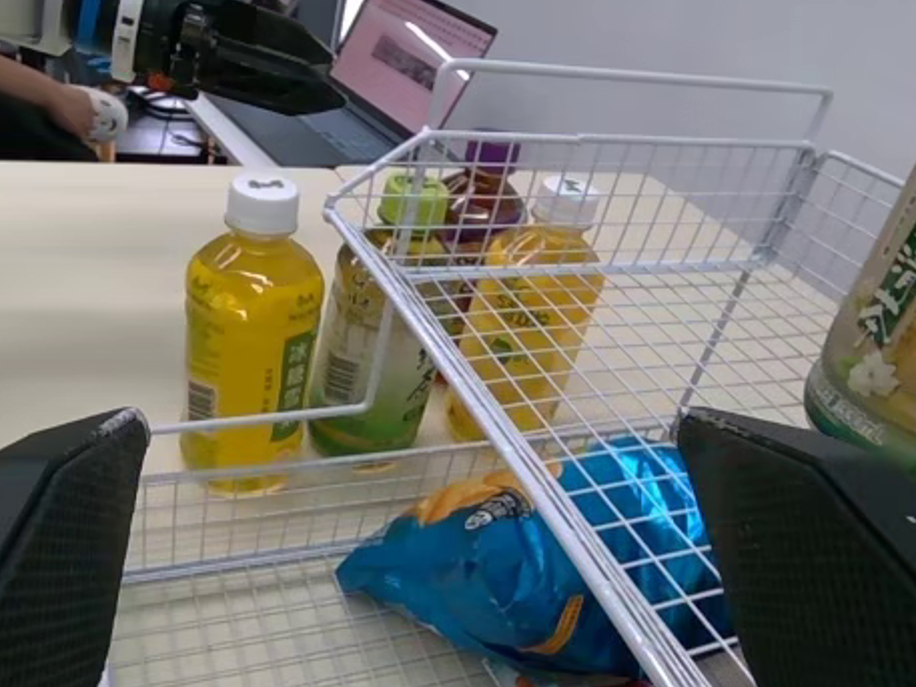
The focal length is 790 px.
The white cap at pixel (261, 197) — how wide is it in reality?
Answer: 31 mm.
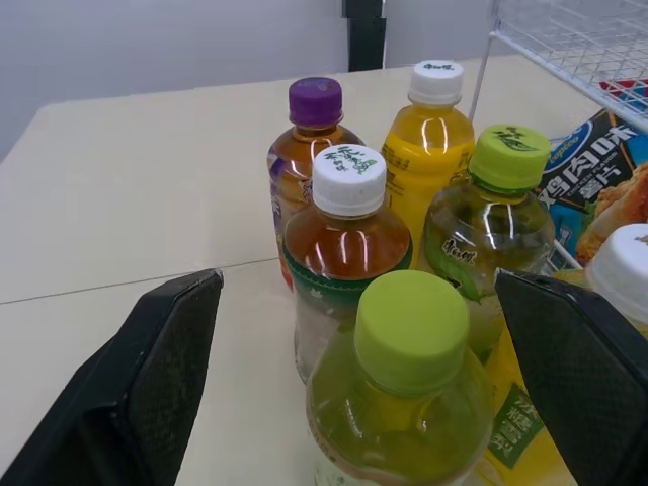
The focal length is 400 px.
The lime-green cap at pixel (412, 314) — how wide is it in reality?
Answer: 29 mm.
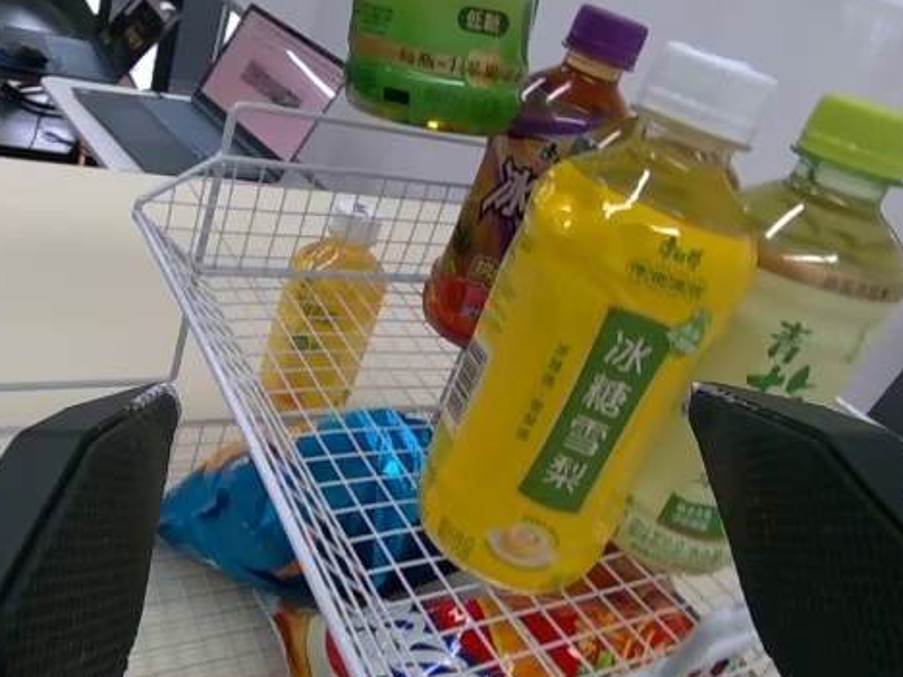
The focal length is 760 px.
The yellow bottle at pixel (628, 270) — how wide is it in reality?
Answer: 59 mm.
